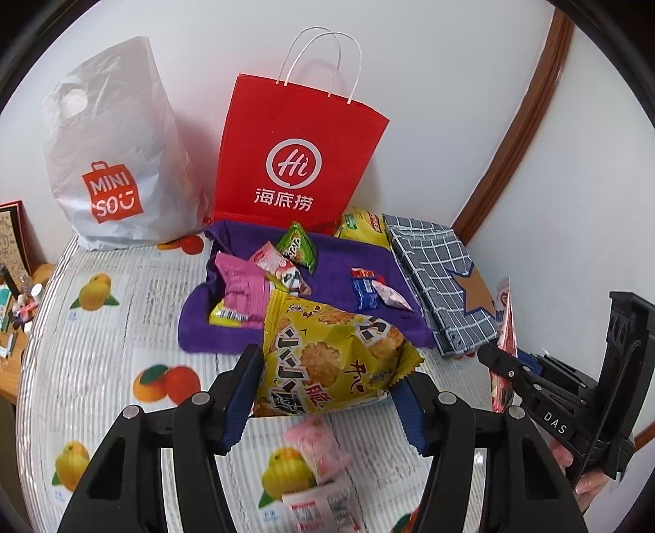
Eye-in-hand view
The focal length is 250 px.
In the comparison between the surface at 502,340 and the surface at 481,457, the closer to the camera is the surface at 502,340.
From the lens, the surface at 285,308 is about 4.7 inches away.
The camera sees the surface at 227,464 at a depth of 7.6 inches.
